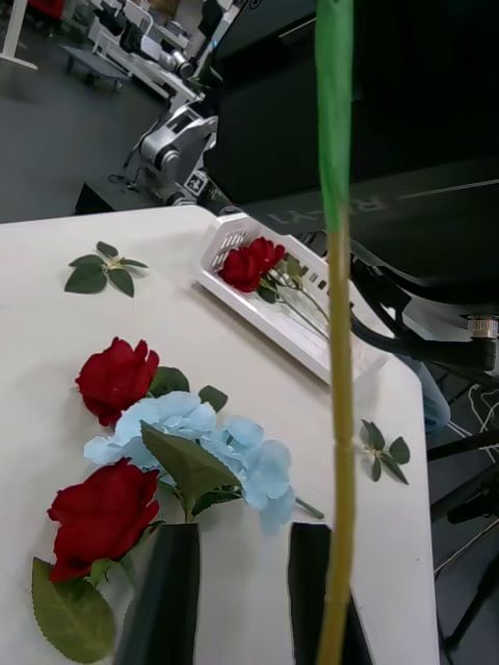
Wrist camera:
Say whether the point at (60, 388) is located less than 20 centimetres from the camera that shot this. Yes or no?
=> no
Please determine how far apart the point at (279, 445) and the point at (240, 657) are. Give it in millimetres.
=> 166
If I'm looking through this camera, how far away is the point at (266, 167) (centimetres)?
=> 10.8
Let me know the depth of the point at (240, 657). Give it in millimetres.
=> 313
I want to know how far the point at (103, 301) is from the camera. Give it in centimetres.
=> 55.0
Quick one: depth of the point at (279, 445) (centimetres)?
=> 33.0
